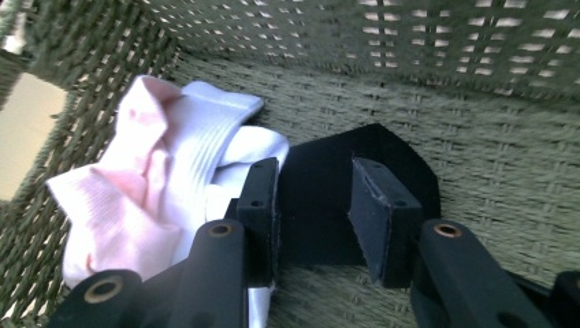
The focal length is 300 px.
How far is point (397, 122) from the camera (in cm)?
18.5
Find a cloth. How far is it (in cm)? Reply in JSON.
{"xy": [137, 200], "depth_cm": 17.4}
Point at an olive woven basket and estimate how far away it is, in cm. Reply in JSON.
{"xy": [453, 71], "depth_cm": 17.0}
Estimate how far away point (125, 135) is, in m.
0.179
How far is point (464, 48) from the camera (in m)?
0.153
